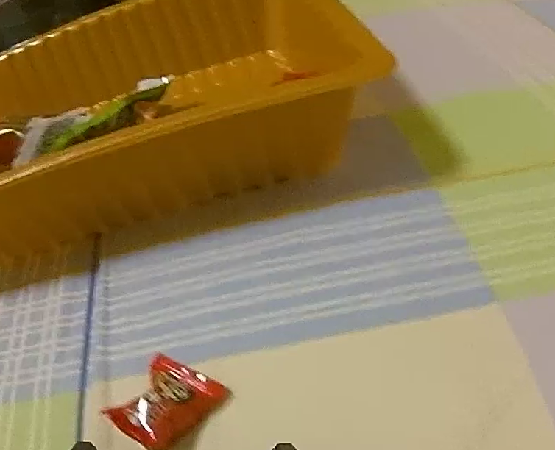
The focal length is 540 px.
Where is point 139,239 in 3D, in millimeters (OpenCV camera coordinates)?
(-69, 7, 270)

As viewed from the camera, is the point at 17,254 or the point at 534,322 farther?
the point at 17,254

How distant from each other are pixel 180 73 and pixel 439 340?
28.3 centimetres

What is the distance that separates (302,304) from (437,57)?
0.735 feet

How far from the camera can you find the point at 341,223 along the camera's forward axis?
0.826 ft

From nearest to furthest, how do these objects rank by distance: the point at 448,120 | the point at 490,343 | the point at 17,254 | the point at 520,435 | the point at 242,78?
1. the point at 520,435
2. the point at 490,343
3. the point at 17,254
4. the point at 448,120
5. the point at 242,78

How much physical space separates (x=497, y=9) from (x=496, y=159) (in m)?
0.214

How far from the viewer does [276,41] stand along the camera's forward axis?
387mm

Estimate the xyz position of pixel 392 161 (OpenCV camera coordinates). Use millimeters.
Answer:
(59, -34, 280)

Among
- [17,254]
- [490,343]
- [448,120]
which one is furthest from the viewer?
[448,120]

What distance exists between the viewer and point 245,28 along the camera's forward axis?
15.22 inches

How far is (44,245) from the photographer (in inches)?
10.92

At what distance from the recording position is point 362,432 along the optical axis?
175 millimetres

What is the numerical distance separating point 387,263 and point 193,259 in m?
0.088

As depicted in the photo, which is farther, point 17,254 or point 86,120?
point 86,120

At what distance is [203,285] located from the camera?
0.785 ft

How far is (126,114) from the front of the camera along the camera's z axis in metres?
0.320

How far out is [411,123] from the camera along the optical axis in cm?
30.3

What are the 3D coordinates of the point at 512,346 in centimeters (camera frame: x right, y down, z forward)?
(8.9, 4.1, 18.9)

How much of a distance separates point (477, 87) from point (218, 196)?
6.93 inches

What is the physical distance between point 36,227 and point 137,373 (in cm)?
10.3

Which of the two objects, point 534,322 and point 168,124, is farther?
point 168,124

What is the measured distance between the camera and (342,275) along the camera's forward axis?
22.9cm
